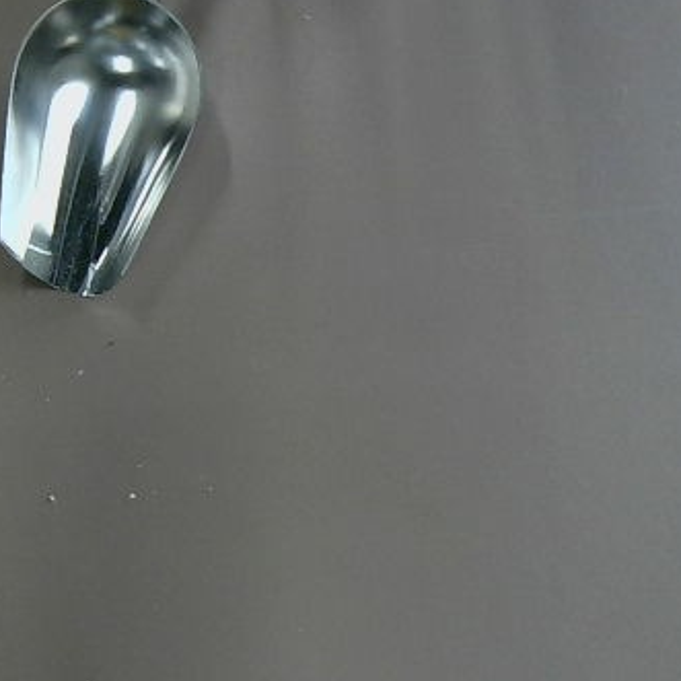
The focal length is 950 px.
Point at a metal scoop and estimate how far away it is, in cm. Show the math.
Position in the image: (103, 87)
Endpoints: (22, 49), (198, 65)
Size in the image = sqrt((198 - 22)^2 + (65 - 49)^2) = 177 px
Actual size: about 8.7 cm
Depth = focal length * actual size / size in the image = 950 * 8.7 / 177 = 46.7 cm
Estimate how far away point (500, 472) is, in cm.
45.2
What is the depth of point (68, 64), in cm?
46.9
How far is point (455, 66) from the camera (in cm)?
49.6
